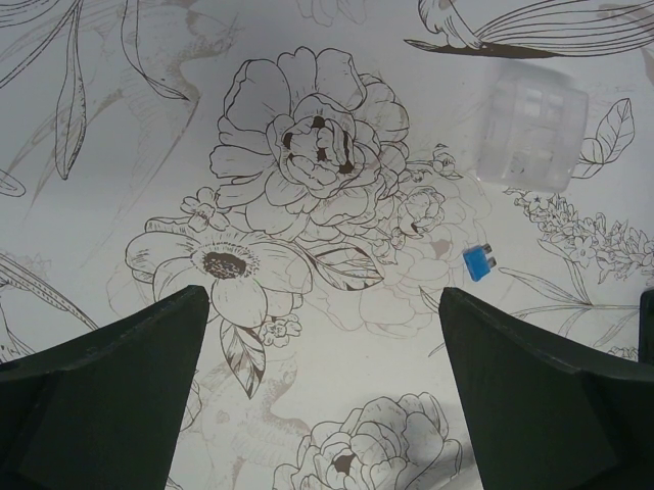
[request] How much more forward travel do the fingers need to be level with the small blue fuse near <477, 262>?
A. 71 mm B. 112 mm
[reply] A.
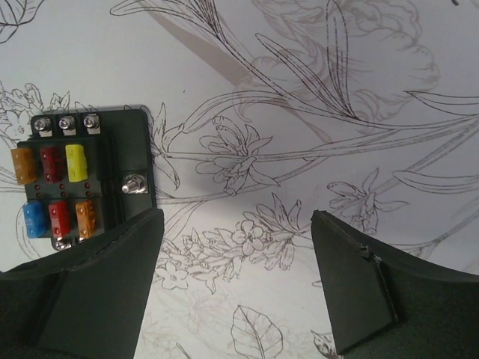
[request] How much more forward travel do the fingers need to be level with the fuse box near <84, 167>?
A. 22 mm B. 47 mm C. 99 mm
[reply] A.
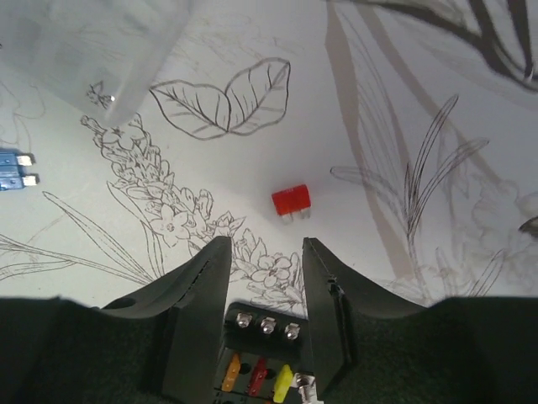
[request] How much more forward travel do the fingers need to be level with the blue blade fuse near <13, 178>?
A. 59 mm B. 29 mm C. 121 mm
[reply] B.
